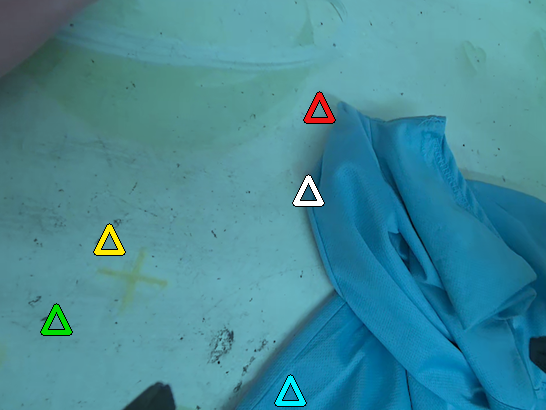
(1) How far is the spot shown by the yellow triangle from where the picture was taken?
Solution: Its depth is about 23.7 centimetres.
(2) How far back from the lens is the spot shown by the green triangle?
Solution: Close to 22.3 centimetres.
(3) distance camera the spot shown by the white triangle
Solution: Approximately 27.5 centimetres.
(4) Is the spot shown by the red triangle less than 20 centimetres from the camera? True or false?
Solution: False.
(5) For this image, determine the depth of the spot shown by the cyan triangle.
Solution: Roughly 24.1 centimetres from the viewpoint.
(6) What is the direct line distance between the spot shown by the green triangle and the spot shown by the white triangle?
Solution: ~15.0 centimetres
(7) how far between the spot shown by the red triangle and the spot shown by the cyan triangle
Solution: My estimate is 18.5 centimetres.
